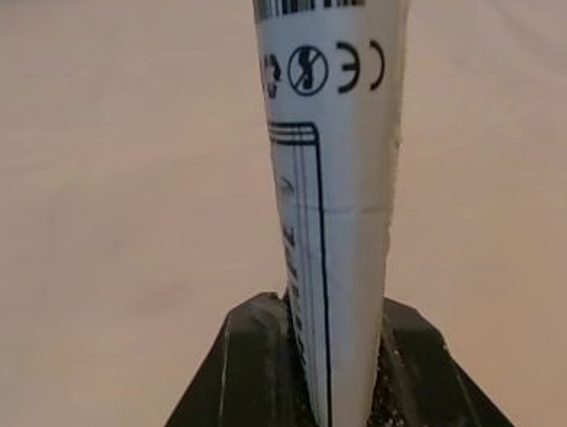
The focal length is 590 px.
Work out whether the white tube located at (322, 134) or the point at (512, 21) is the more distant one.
point at (512, 21)

